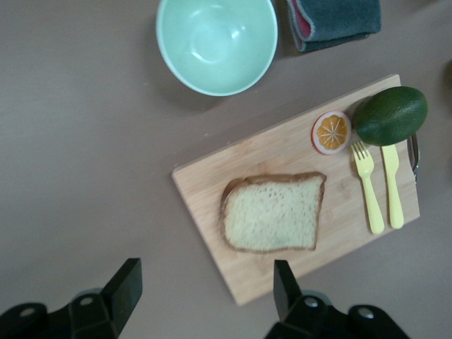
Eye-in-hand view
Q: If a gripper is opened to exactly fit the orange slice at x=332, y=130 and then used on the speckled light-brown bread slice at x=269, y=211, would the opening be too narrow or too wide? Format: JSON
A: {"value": "too narrow"}
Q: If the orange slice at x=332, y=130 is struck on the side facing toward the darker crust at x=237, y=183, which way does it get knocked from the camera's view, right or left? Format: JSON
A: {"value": "right"}
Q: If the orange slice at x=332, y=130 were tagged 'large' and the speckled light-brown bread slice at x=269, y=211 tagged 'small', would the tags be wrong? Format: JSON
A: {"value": "yes"}
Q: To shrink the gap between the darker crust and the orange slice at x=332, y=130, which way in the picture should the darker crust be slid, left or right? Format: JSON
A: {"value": "right"}
